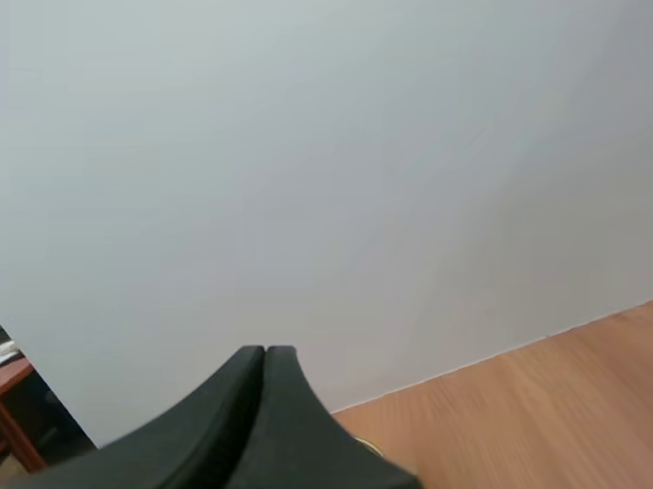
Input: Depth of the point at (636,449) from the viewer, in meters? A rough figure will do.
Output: 0.35 meters
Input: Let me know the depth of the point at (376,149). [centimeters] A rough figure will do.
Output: 47 centimeters
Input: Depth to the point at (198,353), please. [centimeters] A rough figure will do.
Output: 55 centimeters
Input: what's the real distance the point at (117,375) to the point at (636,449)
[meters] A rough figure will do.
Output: 0.55 meters
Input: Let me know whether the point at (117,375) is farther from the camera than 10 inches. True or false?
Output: True
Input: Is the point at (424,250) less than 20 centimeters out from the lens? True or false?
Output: False
